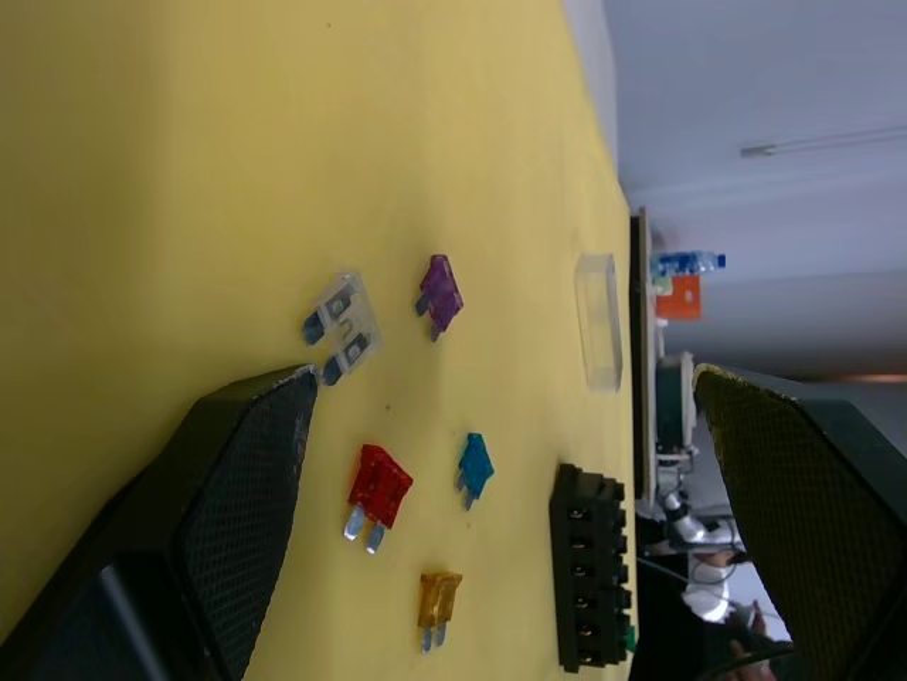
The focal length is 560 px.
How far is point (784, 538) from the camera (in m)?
0.073
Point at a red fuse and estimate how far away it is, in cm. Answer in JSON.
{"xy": [383, 483], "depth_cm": 12.4}
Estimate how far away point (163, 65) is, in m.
0.081
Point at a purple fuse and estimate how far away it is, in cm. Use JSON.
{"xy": [440, 294], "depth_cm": 15.6}
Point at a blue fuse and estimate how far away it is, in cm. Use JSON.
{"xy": [476, 468], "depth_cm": 18.0}
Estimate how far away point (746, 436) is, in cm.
8.3
